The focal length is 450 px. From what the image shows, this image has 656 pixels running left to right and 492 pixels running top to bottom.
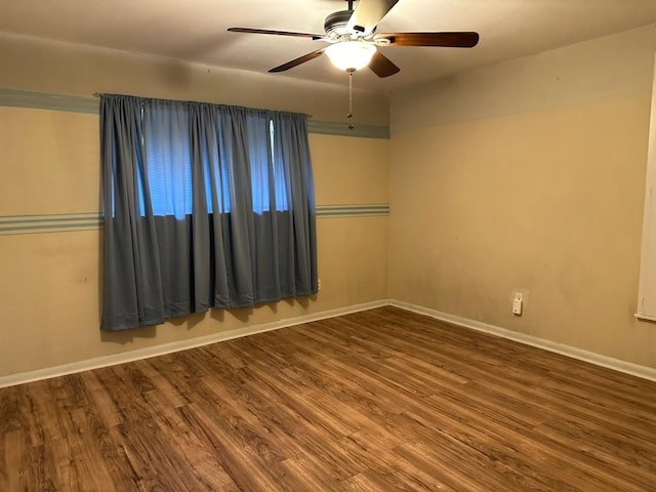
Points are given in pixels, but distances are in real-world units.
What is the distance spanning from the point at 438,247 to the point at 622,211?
172cm

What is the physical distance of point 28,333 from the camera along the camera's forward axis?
3213 mm

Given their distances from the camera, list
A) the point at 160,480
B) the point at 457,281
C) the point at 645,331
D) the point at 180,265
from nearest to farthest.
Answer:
the point at 160,480 < the point at 645,331 < the point at 180,265 < the point at 457,281

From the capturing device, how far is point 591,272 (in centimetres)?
342

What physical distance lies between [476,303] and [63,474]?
11.4 ft

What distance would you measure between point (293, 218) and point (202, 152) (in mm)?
1066

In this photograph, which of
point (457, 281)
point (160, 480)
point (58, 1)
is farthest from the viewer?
point (457, 281)

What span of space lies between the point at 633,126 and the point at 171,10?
3154 mm

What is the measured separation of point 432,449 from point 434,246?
2608 mm

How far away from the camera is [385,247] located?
520 centimetres

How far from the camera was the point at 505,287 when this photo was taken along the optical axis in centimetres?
401

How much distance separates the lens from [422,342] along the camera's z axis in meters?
3.94

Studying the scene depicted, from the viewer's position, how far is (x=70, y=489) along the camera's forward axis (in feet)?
6.72

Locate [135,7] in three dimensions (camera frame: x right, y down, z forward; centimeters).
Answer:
(-112, -139, 261)

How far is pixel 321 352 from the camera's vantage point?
12.3 feet

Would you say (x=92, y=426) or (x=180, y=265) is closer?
(x=92, y=426)

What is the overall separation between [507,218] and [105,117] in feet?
11.1

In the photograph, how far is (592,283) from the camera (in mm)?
3422

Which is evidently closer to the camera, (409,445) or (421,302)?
(409,445)

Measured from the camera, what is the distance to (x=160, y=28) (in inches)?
116

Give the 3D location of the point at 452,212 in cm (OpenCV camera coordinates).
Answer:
(123, -33, 444)

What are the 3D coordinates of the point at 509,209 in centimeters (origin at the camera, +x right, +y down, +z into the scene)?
(159, -32, 393)

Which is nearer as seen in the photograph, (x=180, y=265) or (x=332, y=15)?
(x=332, y=15)
